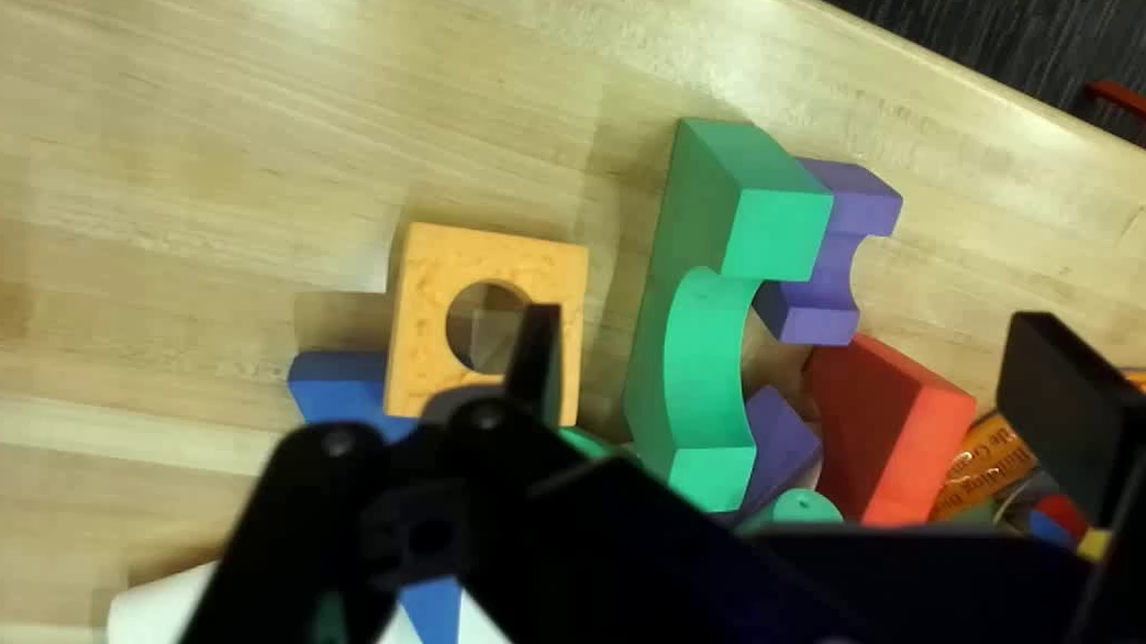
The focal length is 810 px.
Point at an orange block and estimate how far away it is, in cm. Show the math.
Position in the image: (898, 414)
Opposite edges: (819, 410), (948, 469)
Apparent size = sqrt((948 - 819)**2 + (469 - 410)**2) = 142 px
Actual size ~ 6.5 cm
Depth = focal length * actual size / apparent size = 810 * 6.5 / 142 = 37.1 cm
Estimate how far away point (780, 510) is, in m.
0.338
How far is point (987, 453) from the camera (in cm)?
47.2
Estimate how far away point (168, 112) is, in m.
0.297
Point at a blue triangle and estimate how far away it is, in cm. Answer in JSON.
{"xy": [336, 378], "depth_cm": 32.8}
